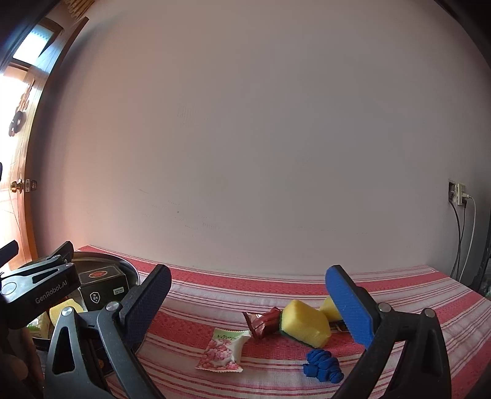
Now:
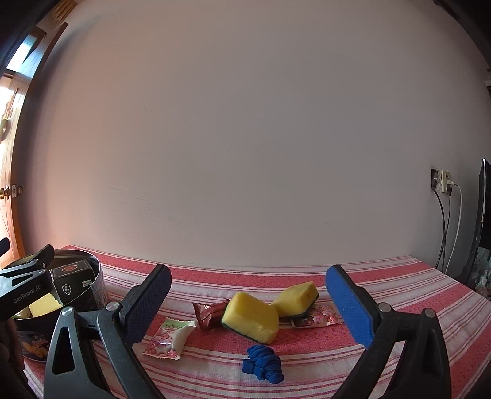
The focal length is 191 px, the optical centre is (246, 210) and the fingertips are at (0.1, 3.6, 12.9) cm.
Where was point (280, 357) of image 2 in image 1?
[337, 358]
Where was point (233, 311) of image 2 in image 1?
[294, 318]
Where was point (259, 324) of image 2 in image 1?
[316, 329]
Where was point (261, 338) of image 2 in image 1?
[316, 342]
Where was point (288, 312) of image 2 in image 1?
[336, 317]
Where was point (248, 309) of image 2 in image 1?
[305, 316]
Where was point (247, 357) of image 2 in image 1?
[305, 362]
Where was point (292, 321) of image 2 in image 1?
[337, 325]
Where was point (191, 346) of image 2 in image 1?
[246, 356]
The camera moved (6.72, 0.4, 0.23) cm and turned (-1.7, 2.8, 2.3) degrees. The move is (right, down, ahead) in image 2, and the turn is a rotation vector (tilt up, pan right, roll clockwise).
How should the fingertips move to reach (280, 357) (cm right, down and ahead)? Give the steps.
Match in image 1: (337, 358)
Lens distortion: too large to triangulate
Estimated depth: about 17.3 cm
Right of the camera: about 4.0 cm
Down from the camera: about 17.4 cm
From the fingertips = (right, down, depth) - fingertips = (4.0, 17.4, 17.3) - (0.1, 3.6, 12.9) = (3.9, 13.8, 4.4) cm
Between the fingers? no
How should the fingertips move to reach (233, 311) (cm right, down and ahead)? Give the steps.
Match in image 1: (294, 318)
Lens distortion: too large to triangulate
Estimated depth: about 19.5 cm
Right of the camera: about -1.5 cm
Down from the camera: about 11.5 cm
From the fingertips = (right, down, depth) - fingertips = (-1.5, 11.5, 19.5) - (0.1, 3.6, 12.9) = (-1.6, 7.9, 6.6) cm
Between the fingers? no
